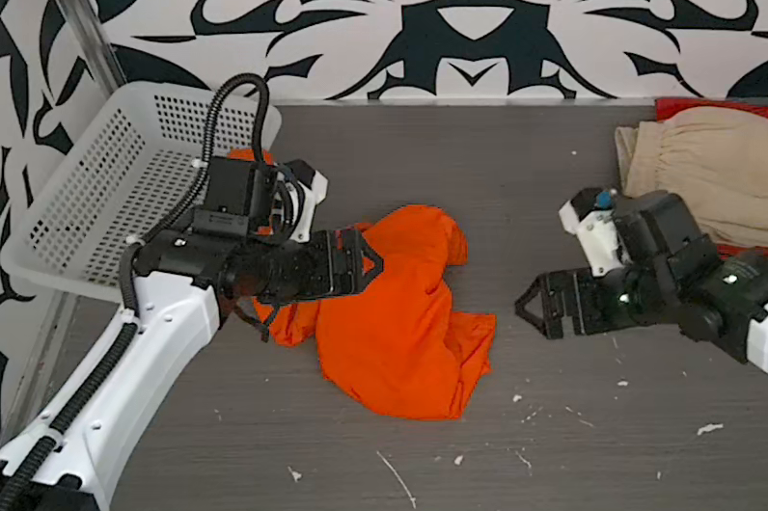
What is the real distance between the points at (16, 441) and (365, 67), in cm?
87.4
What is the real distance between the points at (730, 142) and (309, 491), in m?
0.754
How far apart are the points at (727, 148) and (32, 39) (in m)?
1.009
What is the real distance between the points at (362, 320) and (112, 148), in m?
0.484
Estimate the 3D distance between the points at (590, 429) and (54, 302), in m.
0.771
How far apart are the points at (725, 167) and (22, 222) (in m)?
0.975
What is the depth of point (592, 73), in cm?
125.7
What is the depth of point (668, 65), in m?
1.237
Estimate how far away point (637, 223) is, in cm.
64.9
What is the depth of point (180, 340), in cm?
53.7
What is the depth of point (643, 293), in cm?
68.0
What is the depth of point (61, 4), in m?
1.092
